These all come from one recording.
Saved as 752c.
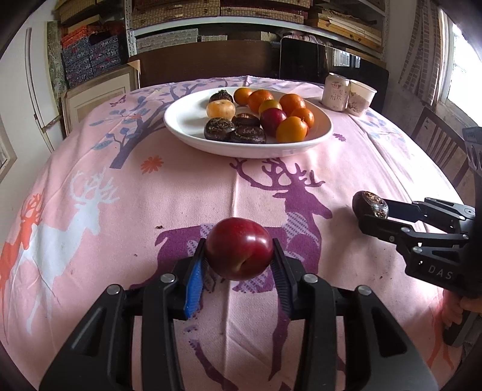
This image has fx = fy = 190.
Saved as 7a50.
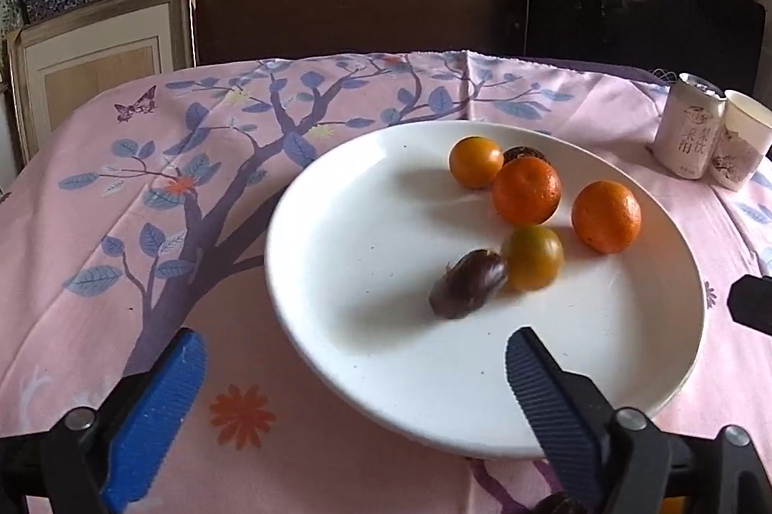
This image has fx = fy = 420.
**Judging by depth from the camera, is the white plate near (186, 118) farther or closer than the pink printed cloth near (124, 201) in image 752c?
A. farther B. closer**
A

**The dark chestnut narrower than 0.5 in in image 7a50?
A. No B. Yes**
A

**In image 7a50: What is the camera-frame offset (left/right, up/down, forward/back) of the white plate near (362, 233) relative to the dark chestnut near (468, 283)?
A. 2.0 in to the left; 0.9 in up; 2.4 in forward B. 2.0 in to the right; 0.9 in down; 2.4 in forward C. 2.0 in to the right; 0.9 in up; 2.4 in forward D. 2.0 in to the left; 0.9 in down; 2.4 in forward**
A

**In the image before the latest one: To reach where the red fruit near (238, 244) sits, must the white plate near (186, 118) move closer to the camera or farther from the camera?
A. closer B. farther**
A

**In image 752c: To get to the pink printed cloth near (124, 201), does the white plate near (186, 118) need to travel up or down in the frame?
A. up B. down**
B

